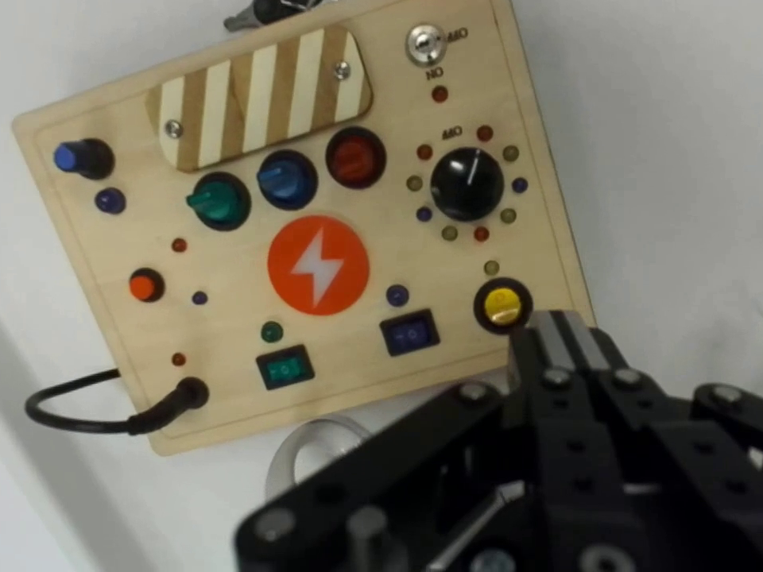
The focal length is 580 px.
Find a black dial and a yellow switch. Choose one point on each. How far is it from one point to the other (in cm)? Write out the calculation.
Black dial: at (468, 183), depth ≈ 20.9 cm
Yellow switch: at (504, 304), depth ≈ 22.5 cm
Difference across the image ≈ 4.6 cm
Depth difference = 22.5 − 20.9 = 1.6 cm
Straight-line distance = √(difference across the image² + depth difference²) = √(4.6² + 1.6²) = 4.9 cm
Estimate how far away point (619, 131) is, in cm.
23.8
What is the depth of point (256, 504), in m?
0.289
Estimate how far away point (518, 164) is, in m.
0.215
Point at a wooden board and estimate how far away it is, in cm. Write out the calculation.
Position in the image: (115, 245)
Edges: (78, 276), (548, 150)
Span in pixels = √((548 − 78)² + (276 − 150)²) = 487 px
Physical span ≈ 19.4 cm
Distance = focal length × physical span / span in pixels = 580 × 19.4 / 487 = 23.1 cm
